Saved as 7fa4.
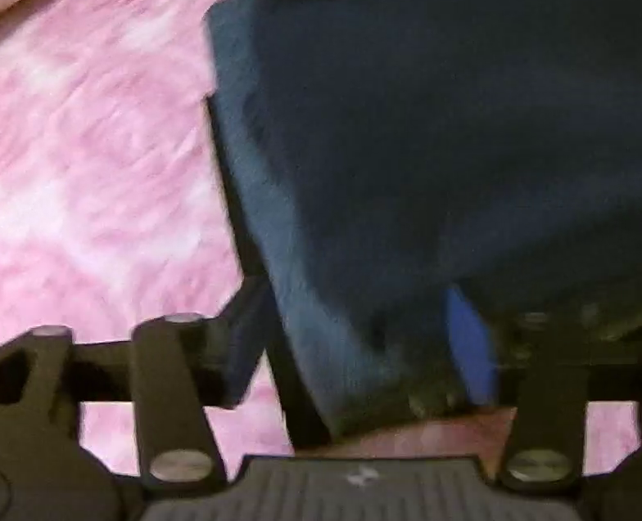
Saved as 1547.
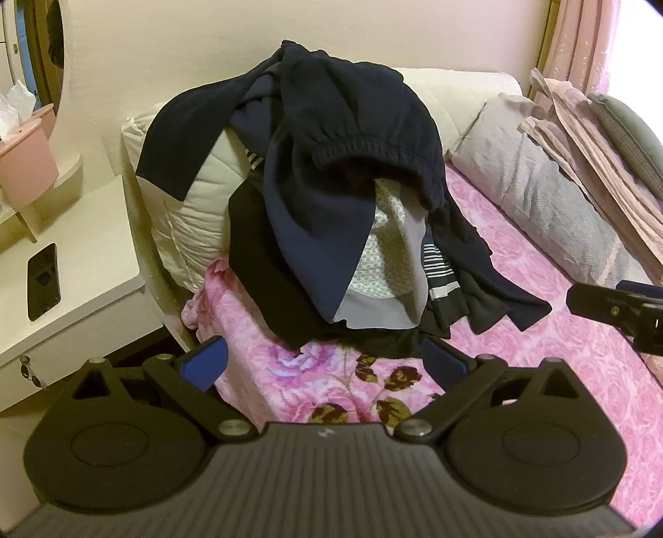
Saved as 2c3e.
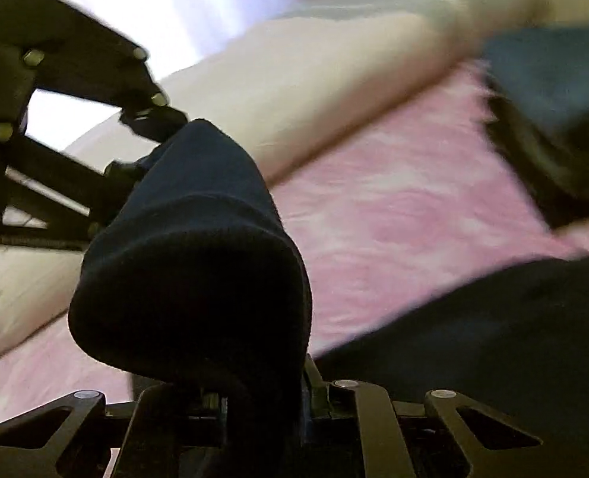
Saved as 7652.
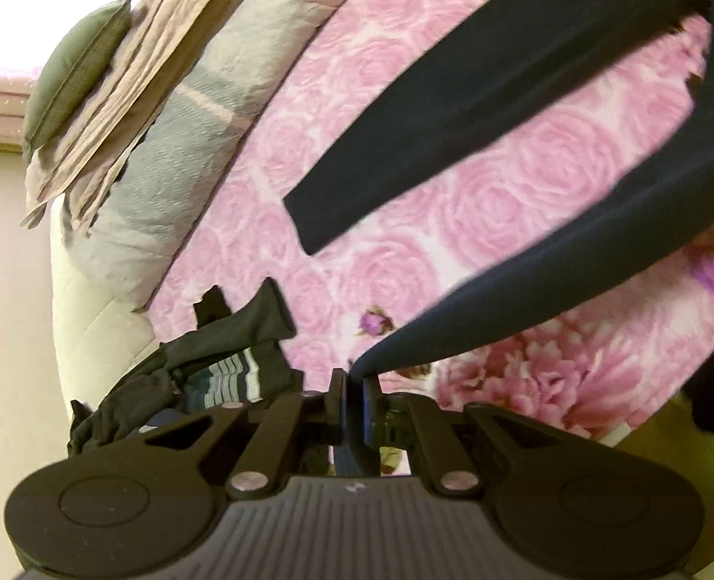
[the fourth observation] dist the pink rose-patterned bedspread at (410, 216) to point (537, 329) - 19.2cm.
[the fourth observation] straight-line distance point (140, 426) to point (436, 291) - 47.2cm.
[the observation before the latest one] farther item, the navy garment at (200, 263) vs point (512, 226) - Point (512, 226).
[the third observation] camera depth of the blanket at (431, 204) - 43.4cm.
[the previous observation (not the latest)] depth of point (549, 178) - 36.9cm.
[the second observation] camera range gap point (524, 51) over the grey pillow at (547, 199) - 46.7cm.
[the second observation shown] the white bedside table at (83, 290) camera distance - 37.4cm.
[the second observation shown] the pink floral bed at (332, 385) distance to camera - 47.1cm.
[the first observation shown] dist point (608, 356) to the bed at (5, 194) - 37.5cm.
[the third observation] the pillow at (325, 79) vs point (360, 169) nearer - Point (360, 169).
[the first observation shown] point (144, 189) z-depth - 36.6cm.
